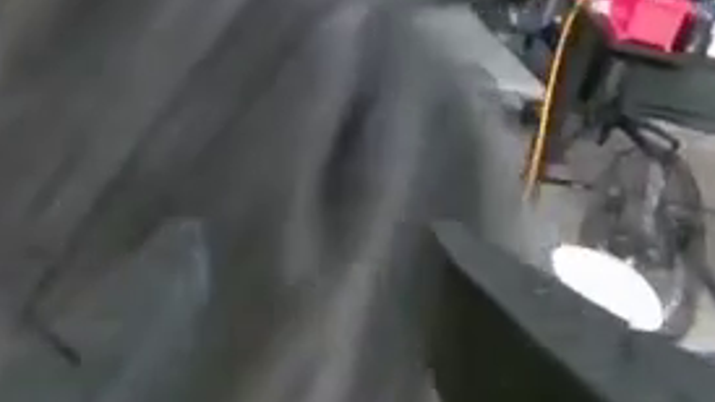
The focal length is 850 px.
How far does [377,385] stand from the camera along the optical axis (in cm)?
15.1

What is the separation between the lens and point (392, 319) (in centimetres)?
14.9

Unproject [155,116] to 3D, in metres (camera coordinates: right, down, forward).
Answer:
(-0.036, -0.015, 0.145)

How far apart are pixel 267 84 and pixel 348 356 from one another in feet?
0.158

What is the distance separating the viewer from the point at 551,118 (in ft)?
9.054

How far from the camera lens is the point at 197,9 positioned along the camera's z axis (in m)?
0.143

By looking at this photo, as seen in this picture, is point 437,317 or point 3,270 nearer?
point 437,317

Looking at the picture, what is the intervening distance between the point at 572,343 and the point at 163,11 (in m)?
0.098

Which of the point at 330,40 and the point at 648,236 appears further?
the point at 648,236

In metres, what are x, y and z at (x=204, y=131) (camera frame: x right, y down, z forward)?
(-0.027, -0.012, 0.144)

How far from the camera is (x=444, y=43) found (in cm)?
15.4

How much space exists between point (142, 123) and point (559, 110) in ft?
8.841

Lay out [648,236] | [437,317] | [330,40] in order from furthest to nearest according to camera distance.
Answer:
[648,236] → [330,40] → [437,317]

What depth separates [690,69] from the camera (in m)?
2.361

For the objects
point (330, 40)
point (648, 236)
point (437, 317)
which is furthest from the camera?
point (648, 236)

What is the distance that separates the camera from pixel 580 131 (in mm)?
2934

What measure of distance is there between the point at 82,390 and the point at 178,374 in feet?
0.069

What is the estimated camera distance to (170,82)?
0.144 m

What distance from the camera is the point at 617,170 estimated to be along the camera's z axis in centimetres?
237.4

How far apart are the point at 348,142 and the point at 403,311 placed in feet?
0.100

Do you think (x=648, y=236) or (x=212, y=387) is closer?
(x=212, y=387)

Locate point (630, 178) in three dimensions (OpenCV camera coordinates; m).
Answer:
(0.708, -0.067, 2.354)
